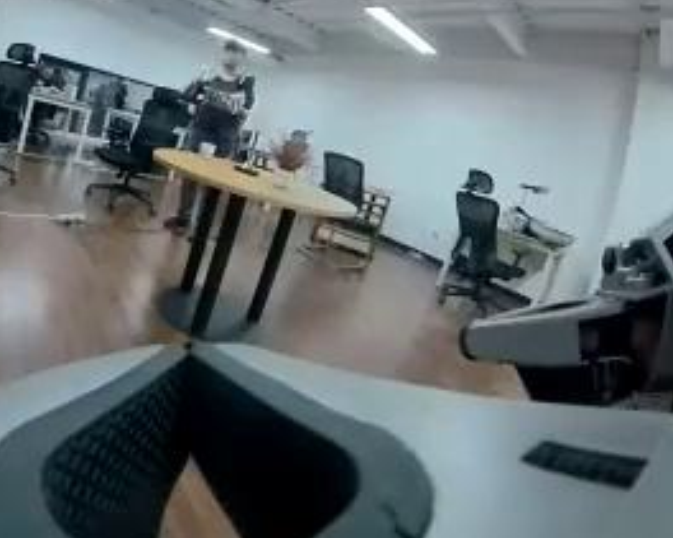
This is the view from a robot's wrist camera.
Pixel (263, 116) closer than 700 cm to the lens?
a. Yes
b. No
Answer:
a. Yes
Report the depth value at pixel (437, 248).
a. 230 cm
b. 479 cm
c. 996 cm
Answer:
b. 479 cm
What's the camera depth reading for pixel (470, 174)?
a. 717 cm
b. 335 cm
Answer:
b. 335 cm
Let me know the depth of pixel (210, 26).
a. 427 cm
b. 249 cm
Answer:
a. 427 cm
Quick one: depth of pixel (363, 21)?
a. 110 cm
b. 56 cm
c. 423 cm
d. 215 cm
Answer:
c. 423 cm
